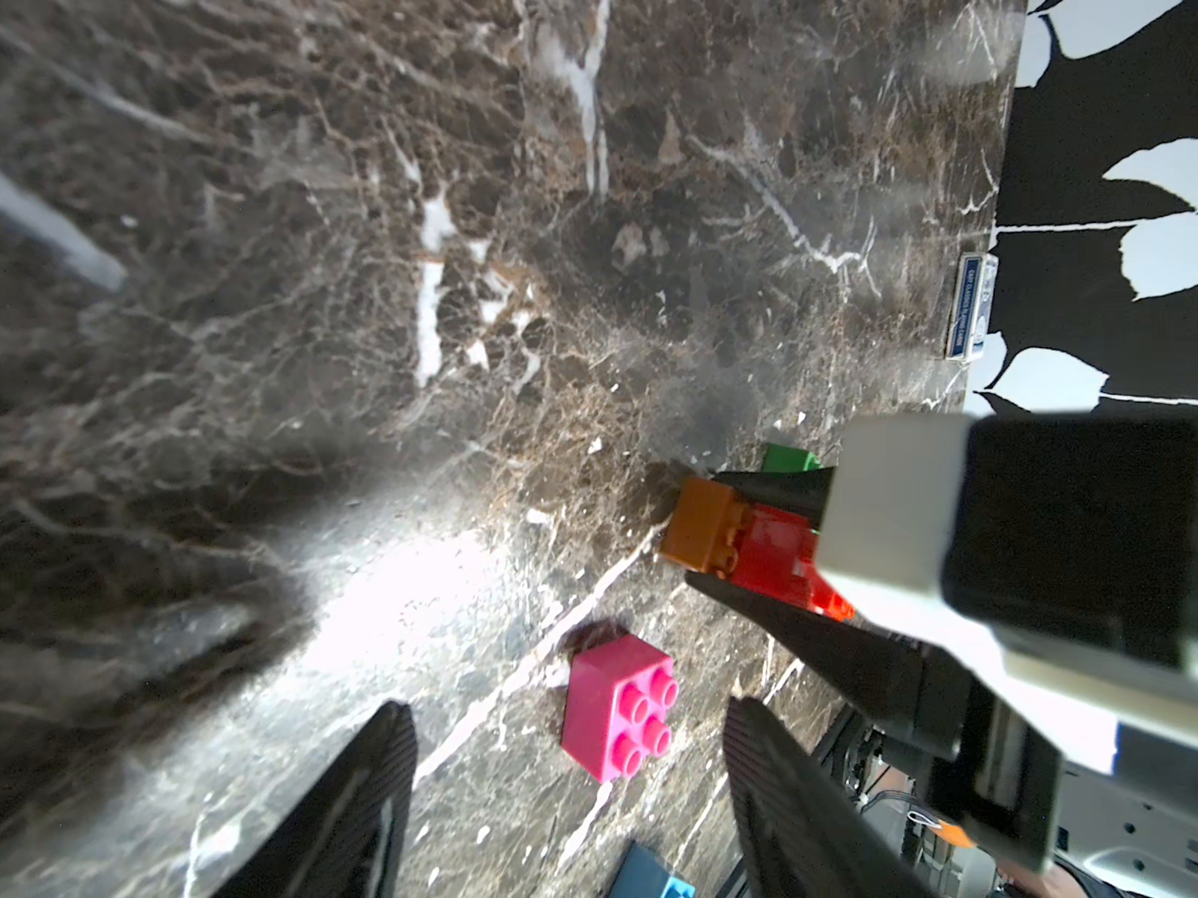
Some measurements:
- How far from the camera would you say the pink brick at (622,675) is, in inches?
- ~6.3 inches.
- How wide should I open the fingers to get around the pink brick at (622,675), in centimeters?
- ~3.4 centimeters.
